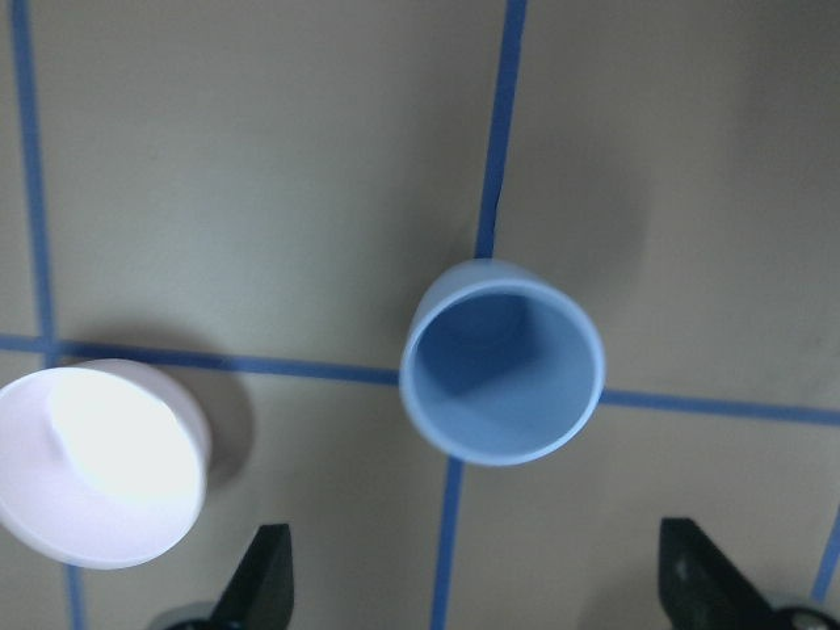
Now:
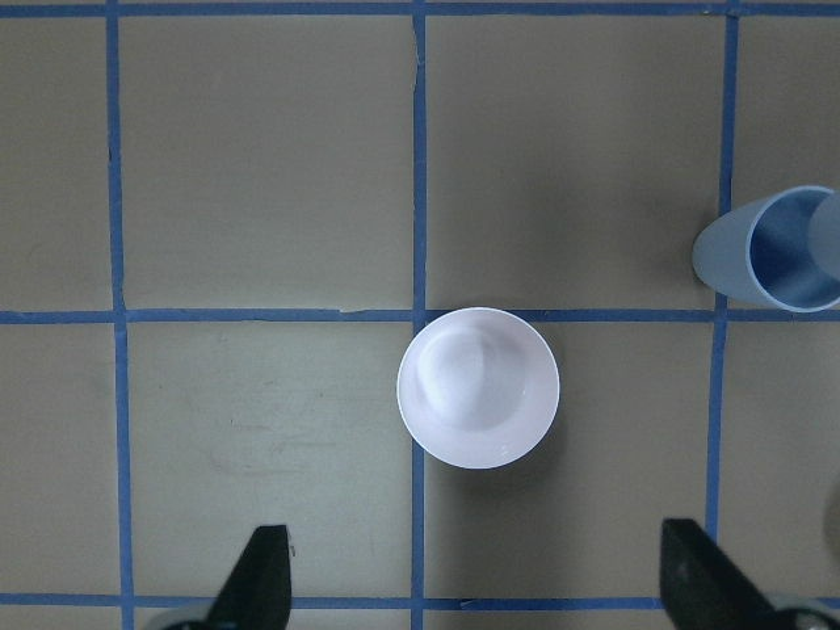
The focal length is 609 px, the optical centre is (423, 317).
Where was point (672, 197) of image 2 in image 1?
[410, 219]
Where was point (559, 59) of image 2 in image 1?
out of view
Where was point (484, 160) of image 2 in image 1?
[130, 135]
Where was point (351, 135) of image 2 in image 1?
out of view
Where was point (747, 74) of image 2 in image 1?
[541, 37]
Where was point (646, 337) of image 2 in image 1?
[362, 406]
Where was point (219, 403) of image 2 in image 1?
out of view
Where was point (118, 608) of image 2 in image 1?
out of view
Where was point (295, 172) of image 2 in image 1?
out of view
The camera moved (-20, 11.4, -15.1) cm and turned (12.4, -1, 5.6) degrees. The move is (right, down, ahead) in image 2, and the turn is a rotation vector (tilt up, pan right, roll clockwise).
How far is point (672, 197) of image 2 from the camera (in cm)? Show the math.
In image 1: (410, 219)
Lens distortion: small
With the camera's turn undone = (410, 219) rotated by (-12.4, 1, -5.6) degrees = (418, 353)
Parallax in x = 418 − 672 = -254 px
Pixels from centre = 418 − 423 = -5 px
Depth = (focal length × move right − pixels from centre × move ahead) ÷ parallax = (609 × (-20) − (-5) × (-15.1)) ÷ (-254) = (-12180 − 75.5) ÷ (-254) = -12255.5 ÷ (-254) = 48.2 cm
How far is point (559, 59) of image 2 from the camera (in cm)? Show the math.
In image 1: out of view, so can't triangulate
Depth by eye ≈ 47.4 cm
